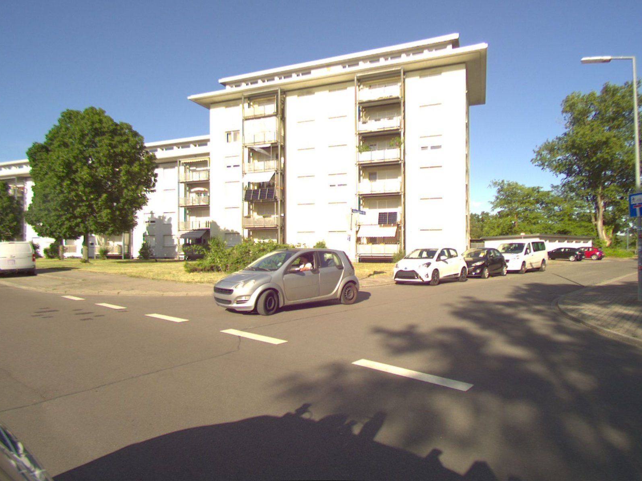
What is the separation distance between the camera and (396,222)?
1375 inches

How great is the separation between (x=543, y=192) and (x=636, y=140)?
12.6 metres

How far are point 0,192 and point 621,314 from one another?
180 feet

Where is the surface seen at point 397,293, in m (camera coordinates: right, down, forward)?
(2.36, 1.57, 12.28)

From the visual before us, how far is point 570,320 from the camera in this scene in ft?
26.8

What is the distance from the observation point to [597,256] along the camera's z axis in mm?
44268

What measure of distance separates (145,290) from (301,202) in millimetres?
28408

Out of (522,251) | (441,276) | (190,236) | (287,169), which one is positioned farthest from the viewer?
(190,236)

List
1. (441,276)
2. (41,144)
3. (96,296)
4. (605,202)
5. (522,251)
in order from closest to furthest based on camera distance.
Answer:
(96,296) < (441,276) < (522,251) < (41,144) < (605,202)

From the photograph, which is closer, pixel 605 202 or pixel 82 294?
pixel 82 294

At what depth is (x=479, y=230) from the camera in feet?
250

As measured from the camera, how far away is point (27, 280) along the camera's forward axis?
17.5 metres

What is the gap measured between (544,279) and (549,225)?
46416 mm

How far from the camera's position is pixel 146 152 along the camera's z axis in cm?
3134

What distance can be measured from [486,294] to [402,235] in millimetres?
23139

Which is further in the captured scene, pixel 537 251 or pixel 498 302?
pixel 537 251

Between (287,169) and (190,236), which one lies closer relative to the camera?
(287,169)

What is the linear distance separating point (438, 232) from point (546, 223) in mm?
32469

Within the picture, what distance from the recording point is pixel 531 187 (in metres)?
62.4

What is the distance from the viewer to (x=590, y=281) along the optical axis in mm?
18179

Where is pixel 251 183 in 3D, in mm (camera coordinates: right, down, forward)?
(-7463, -5957, 42964)

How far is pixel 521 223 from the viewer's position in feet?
205

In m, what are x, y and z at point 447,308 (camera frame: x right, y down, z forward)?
(3.01, 1.56, 9.47)
